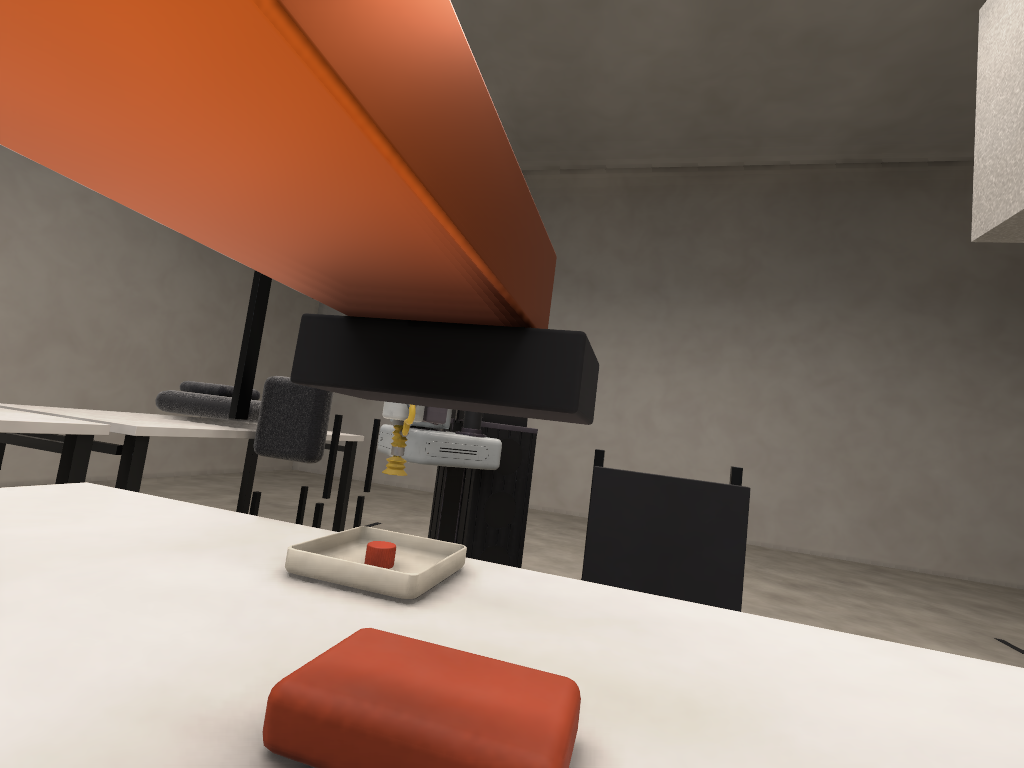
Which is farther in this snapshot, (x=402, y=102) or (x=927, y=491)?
(x=927, y=491)

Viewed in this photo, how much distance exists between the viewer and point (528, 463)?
1.564 metres

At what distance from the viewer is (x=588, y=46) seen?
14.632 ft

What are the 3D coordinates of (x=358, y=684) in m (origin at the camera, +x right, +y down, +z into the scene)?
(-0.068, 0.134, 0.222)

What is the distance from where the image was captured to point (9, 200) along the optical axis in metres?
3.729

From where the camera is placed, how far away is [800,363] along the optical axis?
5544 mm

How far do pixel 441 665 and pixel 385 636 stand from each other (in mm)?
42

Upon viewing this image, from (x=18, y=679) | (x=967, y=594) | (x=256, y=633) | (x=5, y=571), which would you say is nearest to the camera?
(x=18, y=679)

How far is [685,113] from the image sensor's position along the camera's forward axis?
518.1 centimetres

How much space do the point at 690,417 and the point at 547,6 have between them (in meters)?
4.264

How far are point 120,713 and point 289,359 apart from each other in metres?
7.153

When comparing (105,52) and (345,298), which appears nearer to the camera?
(105,52)

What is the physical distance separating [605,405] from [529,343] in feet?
19.562

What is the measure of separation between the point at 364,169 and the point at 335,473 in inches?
286.76

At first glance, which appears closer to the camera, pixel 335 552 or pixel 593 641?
pixel 593 641

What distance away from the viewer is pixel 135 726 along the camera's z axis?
0.724 feet

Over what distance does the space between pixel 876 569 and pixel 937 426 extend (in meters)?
1.625

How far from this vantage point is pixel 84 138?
0.087 meters

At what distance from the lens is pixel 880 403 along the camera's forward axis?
5300mm

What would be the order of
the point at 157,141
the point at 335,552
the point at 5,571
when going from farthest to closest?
the point at 335,552 > the point at 5,571 > the point at 157,141

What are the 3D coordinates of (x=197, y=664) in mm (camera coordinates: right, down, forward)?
(-176, 157, 278)

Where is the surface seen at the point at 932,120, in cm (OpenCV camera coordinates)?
(409.8, -256.8, 484.6)

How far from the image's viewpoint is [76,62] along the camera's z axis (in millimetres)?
67
